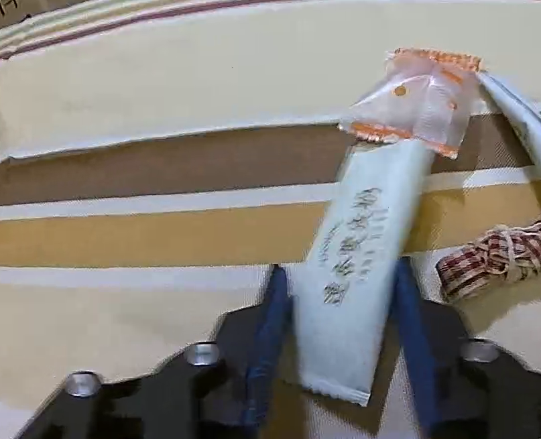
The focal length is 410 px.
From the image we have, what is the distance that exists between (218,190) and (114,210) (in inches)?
1.75

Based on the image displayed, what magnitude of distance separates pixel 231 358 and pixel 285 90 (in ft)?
0.437

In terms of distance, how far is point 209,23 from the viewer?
0.230m

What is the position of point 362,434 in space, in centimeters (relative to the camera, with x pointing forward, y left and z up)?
(10.3, -2.3, -6.1)

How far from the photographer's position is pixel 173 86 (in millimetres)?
198

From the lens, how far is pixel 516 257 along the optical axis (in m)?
0.110

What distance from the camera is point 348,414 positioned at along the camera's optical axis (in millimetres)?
107

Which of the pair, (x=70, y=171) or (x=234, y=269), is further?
(x=70, y=171)

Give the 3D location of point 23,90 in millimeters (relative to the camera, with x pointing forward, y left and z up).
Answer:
(227, 167, 77)

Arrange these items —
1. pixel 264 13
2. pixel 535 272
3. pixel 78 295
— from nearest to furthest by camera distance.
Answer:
pixel 535 272
pixel 78 295
pixel 264 13

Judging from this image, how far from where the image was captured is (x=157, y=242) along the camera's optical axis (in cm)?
14.8

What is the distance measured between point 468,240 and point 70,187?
6.49 inches

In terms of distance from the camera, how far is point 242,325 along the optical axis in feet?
0.314

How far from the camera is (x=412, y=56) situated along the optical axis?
17.4 centimetres

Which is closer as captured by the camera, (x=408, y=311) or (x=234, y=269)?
(x=408, y=311)

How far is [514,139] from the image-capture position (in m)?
0.149

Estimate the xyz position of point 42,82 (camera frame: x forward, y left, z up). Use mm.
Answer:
(227, 152, 82)

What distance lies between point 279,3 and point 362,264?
0.627 feet

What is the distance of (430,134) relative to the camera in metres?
0.142

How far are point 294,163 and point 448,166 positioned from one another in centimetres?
6.0

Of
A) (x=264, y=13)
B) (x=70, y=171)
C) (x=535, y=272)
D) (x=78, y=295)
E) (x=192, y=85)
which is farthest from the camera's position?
(x=264, y=13)

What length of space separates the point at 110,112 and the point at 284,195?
107mm

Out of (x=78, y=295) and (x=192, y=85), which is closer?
(x=78, y=295)
